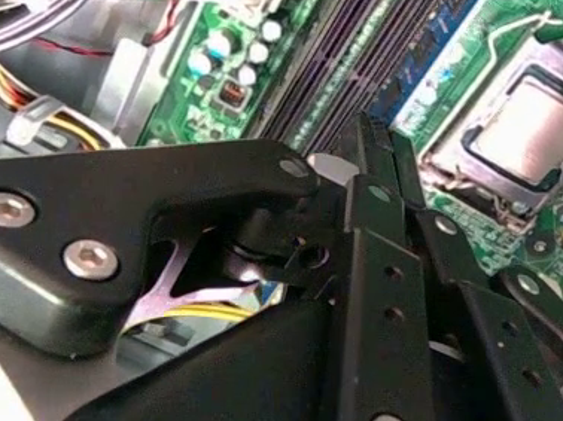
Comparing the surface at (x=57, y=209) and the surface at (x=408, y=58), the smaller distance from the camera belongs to the surface at (x=57, y=209).
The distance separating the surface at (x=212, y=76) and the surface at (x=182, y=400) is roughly 16 centimeters.
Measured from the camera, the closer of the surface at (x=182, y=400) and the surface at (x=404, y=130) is the surface at (x=182, y=400).
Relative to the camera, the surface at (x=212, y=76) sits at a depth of 21 centimeters.
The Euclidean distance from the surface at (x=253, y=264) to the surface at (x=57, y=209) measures 4 centimeters.
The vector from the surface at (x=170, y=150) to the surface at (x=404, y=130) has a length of 13 centimeters.
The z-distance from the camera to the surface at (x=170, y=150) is 11 centimeters.
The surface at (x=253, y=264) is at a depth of 11 centimeters.
